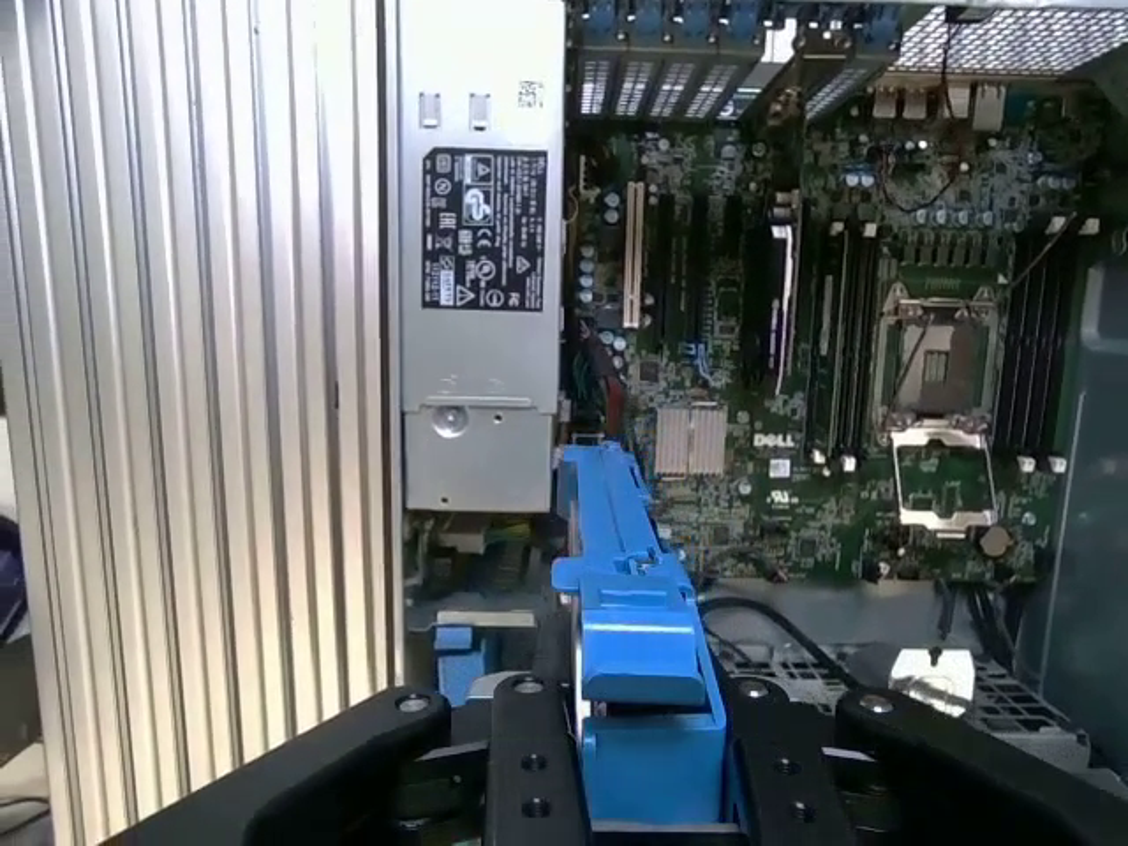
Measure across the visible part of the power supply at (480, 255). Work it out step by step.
Physical size ≈ 6.7 cm
Edge pixels: (400, 255), (560, 256)
Size in the image = √((560 − 400)² + (256 − 255)²) = 160 px
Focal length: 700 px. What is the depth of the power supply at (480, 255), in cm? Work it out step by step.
Distance = focal length × physical size / size in the image = 700 × 6.7 / 160 = 29.3 cm
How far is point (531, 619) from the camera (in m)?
0.331
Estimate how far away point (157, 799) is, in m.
0.532
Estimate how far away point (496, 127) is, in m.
0.285
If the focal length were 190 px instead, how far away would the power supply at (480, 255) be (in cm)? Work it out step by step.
Distance = focal length × physical size / size in the image = 190 × 6.7 / 160 = 8.0 cm
